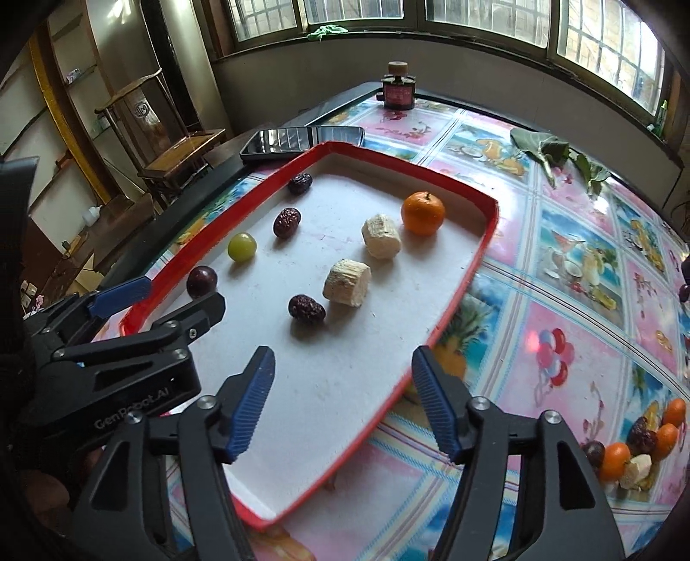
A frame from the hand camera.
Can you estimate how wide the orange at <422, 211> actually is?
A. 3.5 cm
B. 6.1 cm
A. 3.5 cm
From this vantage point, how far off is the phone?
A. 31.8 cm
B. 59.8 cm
A. 31.8 cm
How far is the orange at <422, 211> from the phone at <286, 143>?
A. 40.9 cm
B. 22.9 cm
B. 22.9 cm
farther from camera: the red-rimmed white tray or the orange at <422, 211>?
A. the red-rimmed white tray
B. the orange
B. the orange
